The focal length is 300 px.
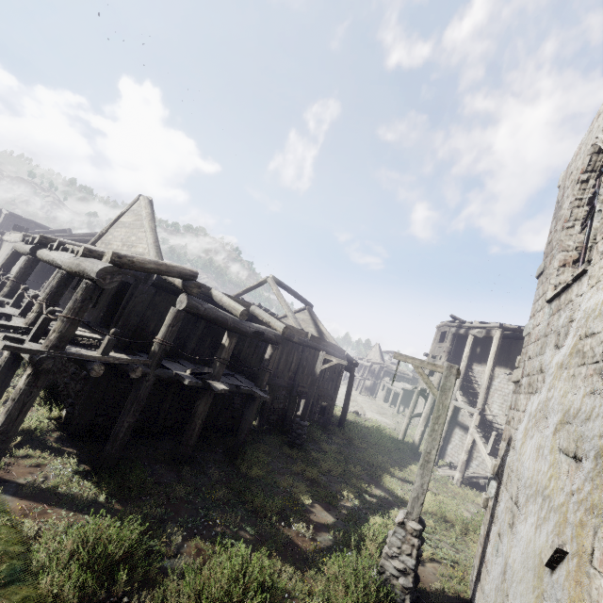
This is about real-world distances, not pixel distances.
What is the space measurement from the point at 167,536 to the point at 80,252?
8.03 meters

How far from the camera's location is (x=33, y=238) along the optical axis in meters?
12.9

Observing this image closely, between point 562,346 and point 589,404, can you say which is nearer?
point 589,404

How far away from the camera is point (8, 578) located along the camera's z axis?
14.1ft

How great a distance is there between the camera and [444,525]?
11195 millimetres

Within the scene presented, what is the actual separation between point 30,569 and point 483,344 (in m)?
25.2

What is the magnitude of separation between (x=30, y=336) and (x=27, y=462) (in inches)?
118

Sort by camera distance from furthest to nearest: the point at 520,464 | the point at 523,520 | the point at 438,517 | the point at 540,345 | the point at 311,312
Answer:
the point at 311,312
the point at 438,517
the point at 540,345
the point at 520,464
the point at 523,520

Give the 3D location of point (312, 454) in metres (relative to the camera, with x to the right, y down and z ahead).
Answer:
(0.51, 7.22, 14.22)

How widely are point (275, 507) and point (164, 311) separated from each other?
24.0ft

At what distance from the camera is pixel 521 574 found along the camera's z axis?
442cm

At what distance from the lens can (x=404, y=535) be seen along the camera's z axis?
258 inches

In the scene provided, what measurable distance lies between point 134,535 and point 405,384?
36.8 m

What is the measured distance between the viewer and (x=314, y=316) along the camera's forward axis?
23516 mm

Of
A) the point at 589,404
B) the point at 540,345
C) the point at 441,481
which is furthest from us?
the point at 441,481

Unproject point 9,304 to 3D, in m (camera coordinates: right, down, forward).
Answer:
(-9.95, 0.11, 10.29)

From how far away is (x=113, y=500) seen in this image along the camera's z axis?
22.8 feet

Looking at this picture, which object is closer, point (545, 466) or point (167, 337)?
point (545, 466)

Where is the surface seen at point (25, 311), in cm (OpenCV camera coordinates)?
(-858, 31, 939)

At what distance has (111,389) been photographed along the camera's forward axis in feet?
32.0

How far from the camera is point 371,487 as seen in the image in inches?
504

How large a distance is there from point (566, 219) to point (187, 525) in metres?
11.1
